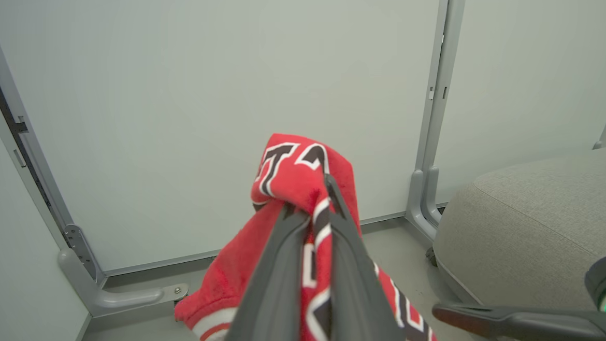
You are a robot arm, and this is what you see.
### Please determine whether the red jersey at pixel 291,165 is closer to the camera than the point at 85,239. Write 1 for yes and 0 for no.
1

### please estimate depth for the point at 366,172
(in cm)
The point at 366,172 sits about 76.5cm away.

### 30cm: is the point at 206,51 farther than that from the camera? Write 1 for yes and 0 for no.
1

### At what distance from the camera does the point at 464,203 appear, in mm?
The depth is 547mm.

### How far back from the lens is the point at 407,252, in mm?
The camera is 809mm from the point at 407,252.

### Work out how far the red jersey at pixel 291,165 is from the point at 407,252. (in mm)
It's about 839mm.

